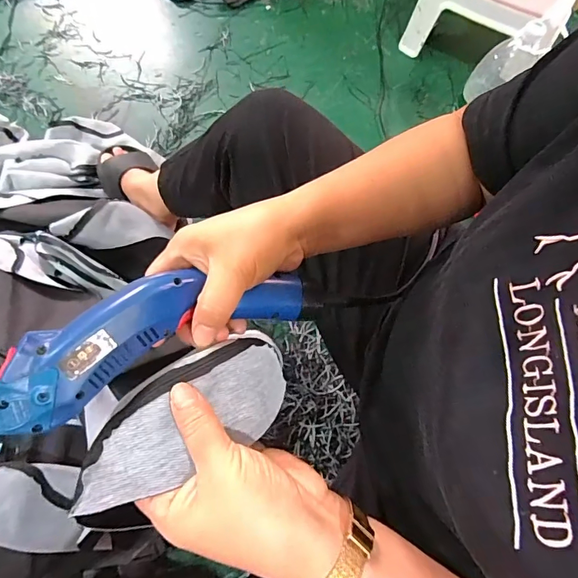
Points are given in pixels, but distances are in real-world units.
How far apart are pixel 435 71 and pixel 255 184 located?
77.2 centimetres

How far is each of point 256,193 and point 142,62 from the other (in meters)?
0.74

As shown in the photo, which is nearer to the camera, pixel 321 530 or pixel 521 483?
pixel 521 483

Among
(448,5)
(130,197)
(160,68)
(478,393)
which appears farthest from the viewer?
(160,68)

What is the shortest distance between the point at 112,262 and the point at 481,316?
23.82 inches

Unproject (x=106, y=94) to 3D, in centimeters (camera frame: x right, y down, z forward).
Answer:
(-42.1, -45.2, 93.2)

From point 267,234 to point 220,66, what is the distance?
2.858 ft

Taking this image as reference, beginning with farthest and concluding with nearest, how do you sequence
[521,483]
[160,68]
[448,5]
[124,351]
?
1. [160,68]
2. [448,5]
3. [124,351]
4. [521,483]

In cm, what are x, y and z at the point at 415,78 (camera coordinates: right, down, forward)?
(30.9, -51.8, 98.4)

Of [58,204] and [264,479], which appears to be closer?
[264,479]

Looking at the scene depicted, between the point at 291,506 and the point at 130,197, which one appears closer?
the point at 291,506

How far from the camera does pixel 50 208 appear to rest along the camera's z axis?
740 mm

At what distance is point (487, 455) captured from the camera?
21.7 cm

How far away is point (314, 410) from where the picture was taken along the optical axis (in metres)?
0.71

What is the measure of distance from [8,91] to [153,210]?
22.12 inches

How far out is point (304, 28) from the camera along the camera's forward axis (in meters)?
1.03

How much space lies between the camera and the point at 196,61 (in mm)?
975

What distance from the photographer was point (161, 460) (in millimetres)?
265

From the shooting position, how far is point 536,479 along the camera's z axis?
200mm

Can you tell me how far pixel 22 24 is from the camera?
0.98 metres

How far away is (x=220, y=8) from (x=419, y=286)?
1.02 m

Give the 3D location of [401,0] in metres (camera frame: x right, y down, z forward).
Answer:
(0.300, -0.772, 1.055)

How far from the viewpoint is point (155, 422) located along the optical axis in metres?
0.27
